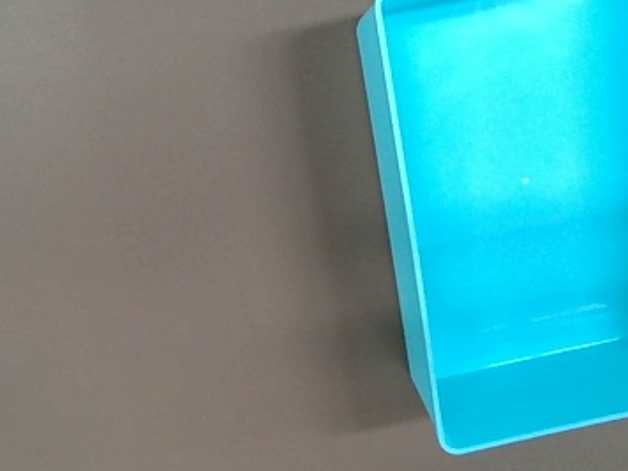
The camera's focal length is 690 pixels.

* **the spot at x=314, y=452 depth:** 58.7 centimetres
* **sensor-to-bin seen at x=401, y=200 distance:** 46.1 centimetres
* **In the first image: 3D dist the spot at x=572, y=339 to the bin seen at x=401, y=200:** 24.0 centimetres
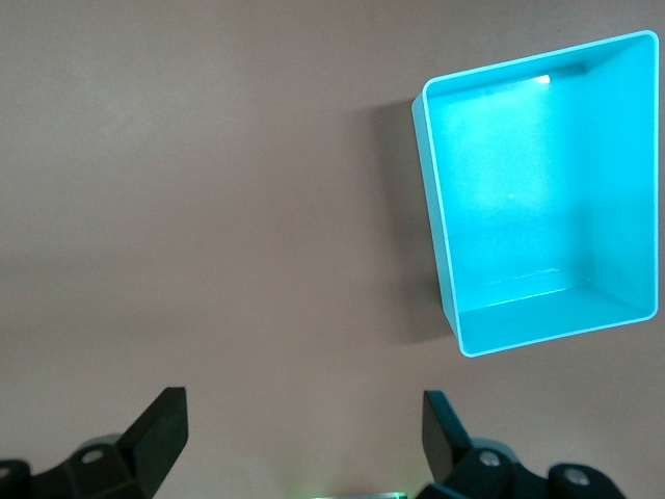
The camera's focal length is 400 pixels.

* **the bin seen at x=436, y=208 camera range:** 46.3 centimetres
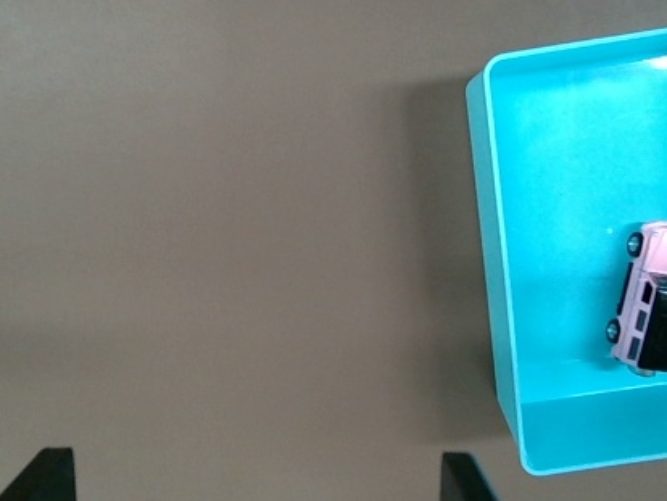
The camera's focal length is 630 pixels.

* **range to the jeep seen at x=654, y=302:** 52.2 centimetres
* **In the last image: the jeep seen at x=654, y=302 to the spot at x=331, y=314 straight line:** 27.1 centimetres
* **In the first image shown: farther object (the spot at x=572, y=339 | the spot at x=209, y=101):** The spot at x=572, y=339
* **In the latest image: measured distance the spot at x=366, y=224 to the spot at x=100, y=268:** 24.3 centimetres
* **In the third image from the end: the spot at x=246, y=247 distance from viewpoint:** 54.3 centimetres
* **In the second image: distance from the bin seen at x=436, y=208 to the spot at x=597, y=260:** 27.6 centimetres
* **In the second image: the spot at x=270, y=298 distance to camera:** 56.4 centimetres
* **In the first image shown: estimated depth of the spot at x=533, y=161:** 56.6 centimetres
